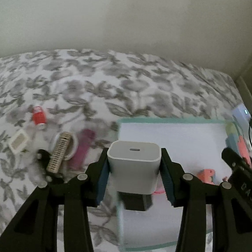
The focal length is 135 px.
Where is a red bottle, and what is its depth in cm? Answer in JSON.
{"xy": [38, 117], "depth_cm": 23.7}
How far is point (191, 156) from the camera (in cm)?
24.9
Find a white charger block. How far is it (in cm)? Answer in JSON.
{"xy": [134, 169], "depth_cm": 9.8}
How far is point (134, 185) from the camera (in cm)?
10.7
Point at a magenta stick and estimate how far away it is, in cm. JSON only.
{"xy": [83, 148], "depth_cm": 22.9}
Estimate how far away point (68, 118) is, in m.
0.27
